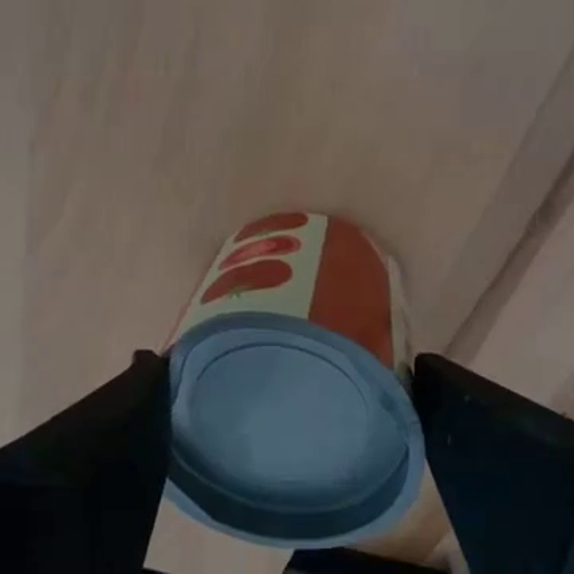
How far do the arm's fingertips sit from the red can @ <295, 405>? The gap is 0.005 meters.
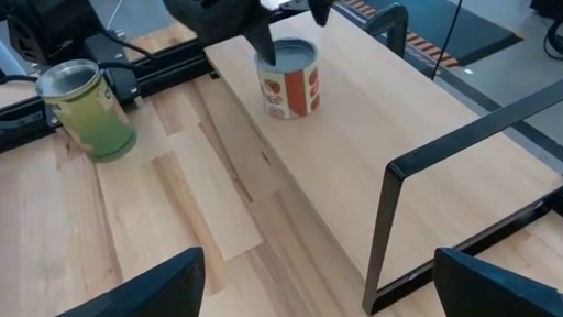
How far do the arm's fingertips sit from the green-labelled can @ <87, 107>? The gap is 0.376 meters.
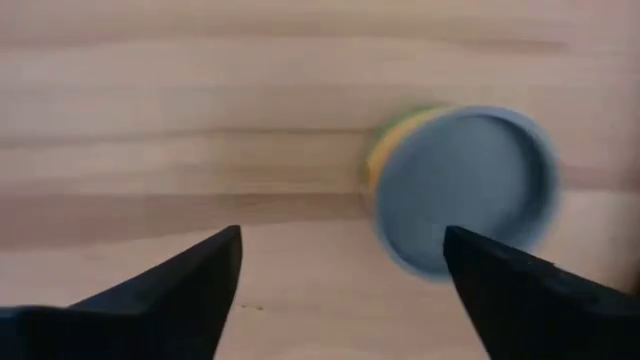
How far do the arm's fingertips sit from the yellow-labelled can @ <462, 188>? The gap is 0.060 meters.
